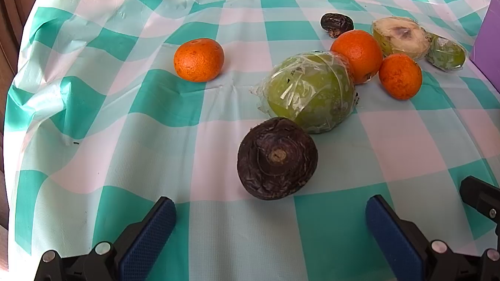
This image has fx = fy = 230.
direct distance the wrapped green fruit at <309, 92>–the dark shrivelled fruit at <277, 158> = 1.8 inches
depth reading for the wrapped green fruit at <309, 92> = 5.2 inches
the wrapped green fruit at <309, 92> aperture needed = 2.5 inches
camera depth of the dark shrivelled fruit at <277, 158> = 4.3 inches
